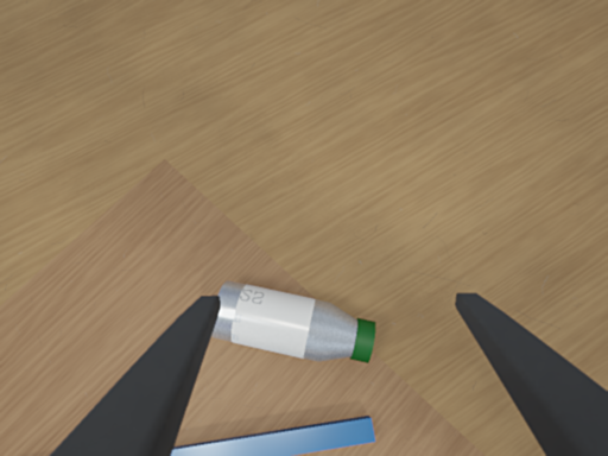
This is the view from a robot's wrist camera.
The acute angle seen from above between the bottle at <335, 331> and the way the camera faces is 75 degrees.
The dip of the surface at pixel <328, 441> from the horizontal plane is 0 degrees.
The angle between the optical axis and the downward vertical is 17 degrees.
